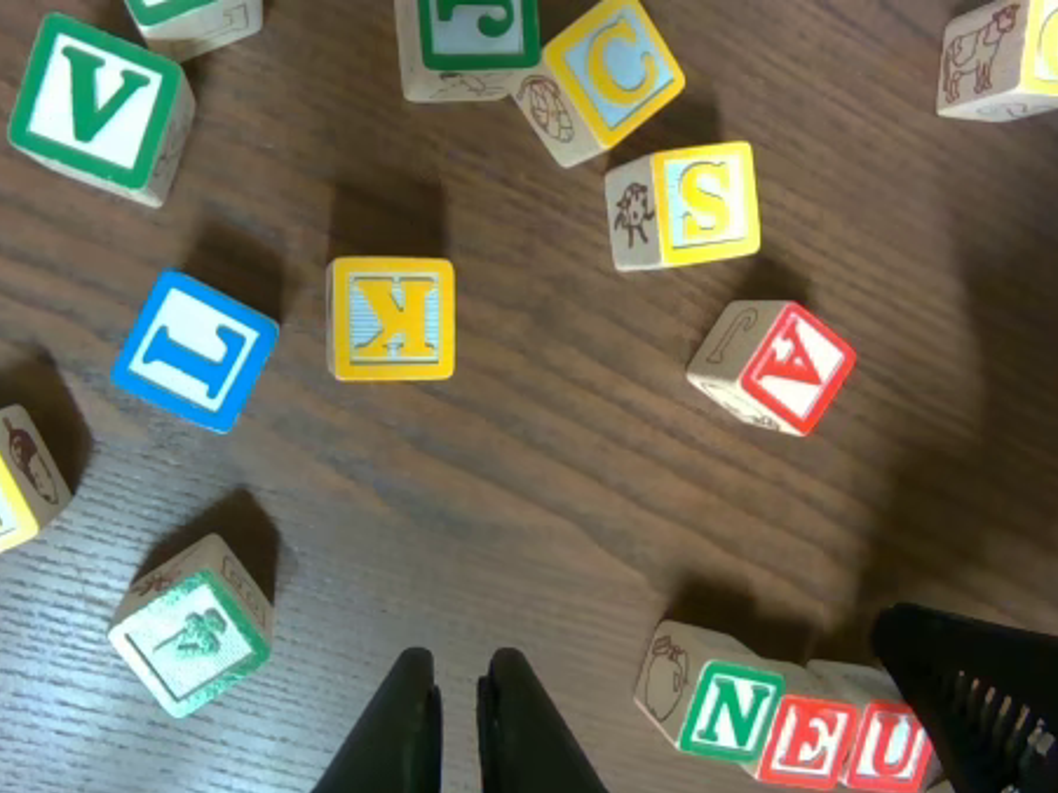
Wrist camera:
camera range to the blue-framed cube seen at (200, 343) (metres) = 0.18
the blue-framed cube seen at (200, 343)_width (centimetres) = 3
